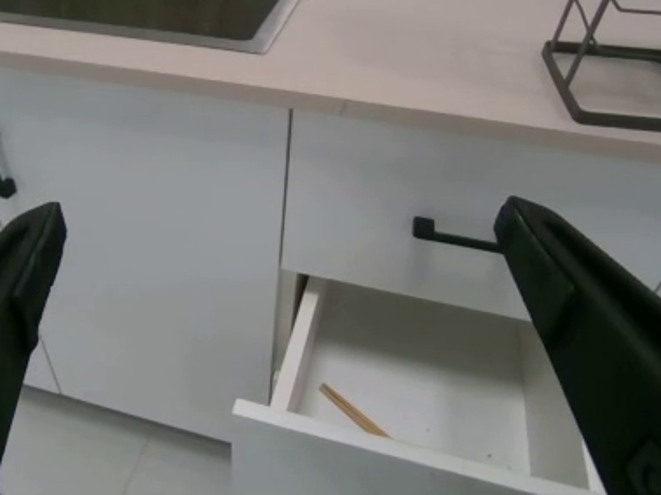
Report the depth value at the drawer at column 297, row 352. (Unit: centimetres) About 64cm.
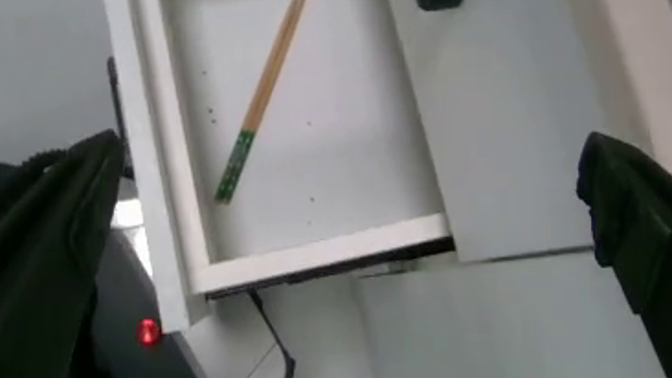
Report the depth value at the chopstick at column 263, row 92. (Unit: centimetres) About 59cm.
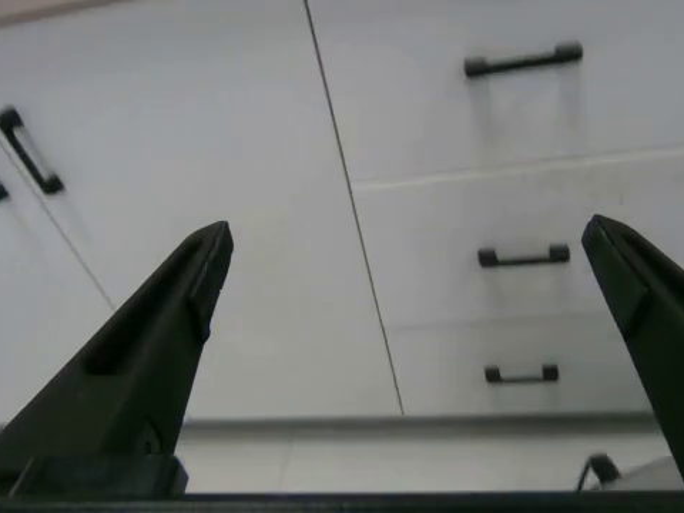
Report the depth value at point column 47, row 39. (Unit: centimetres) About 48cm.
